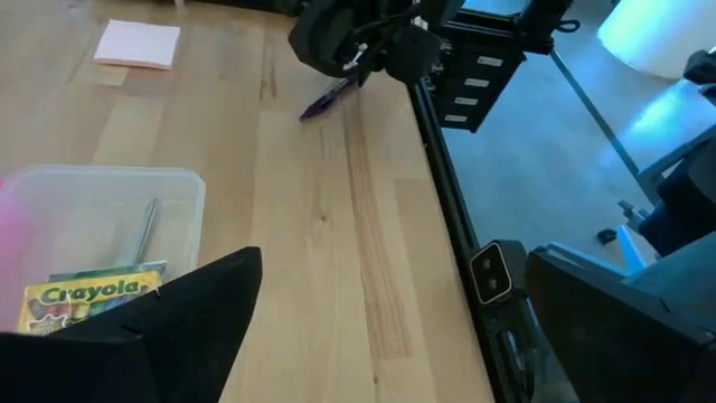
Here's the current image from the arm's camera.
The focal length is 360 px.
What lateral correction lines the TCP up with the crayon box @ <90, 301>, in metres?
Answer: Relative to the jaws, the side-to-side position of the crayon box @ <90, 301> is 0.177 metres left.
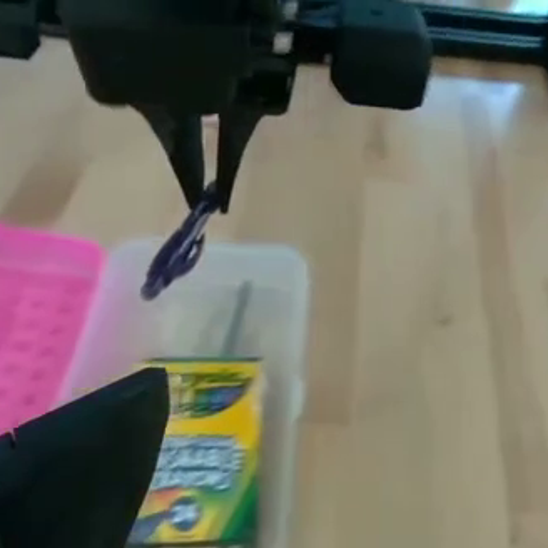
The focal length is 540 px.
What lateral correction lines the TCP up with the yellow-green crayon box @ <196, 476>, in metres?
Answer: Relative to the jaws, the side-to-side position of the yellow-green crayon box @ <196, 476> is 0.071 metres left.
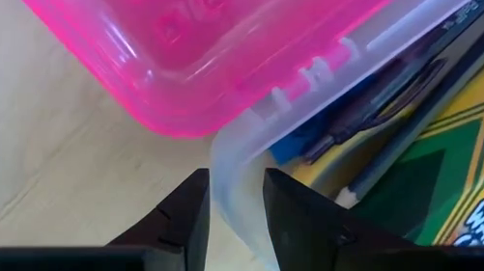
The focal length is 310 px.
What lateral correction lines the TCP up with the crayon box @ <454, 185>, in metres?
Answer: Relative to the jaws, the side-to-side position of the crayon box @ <454, 185> is 0.067 metres right.
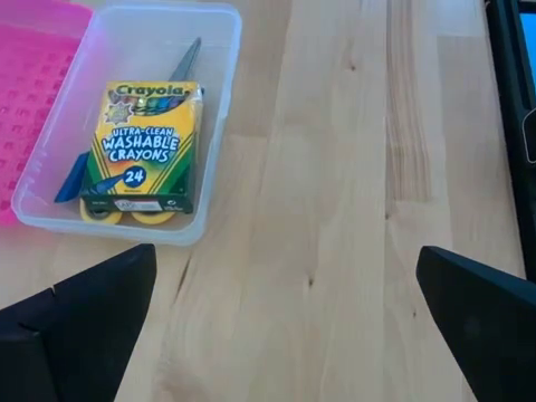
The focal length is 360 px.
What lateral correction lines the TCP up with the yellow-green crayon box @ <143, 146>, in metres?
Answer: Relative to the jaws, the side-to-side position of the yellow-green crayon box @ <143, 146> is 0.086 metres left.
